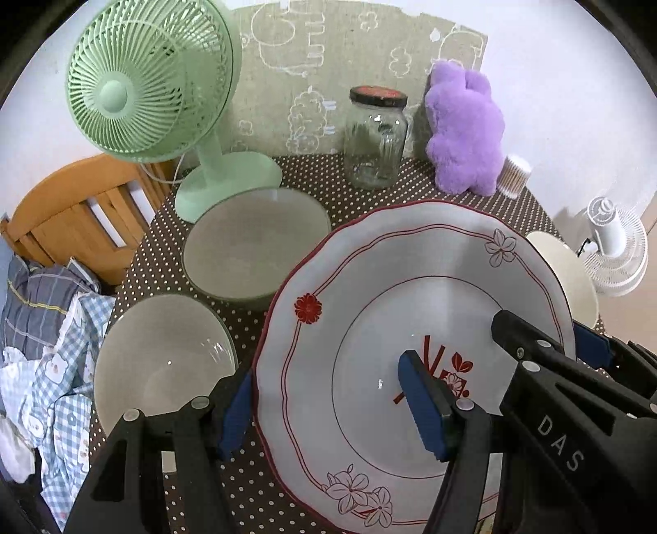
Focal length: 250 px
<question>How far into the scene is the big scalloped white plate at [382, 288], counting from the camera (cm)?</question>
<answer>12 centimeters</answer>
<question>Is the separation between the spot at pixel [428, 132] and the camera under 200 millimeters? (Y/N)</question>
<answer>N</answer>
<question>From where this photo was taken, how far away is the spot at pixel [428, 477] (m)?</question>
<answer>0.09 meters</answer>
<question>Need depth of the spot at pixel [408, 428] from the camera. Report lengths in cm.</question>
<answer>11 centimeters</answer>
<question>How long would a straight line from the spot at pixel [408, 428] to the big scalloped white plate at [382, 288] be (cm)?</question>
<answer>7 centimeters</answer>
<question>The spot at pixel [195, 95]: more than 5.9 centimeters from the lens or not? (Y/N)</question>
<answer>Y</answer>
